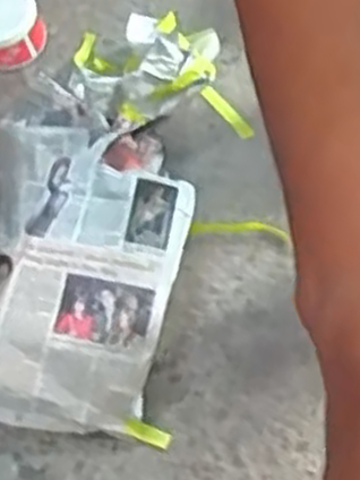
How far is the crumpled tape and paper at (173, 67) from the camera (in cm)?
123.9
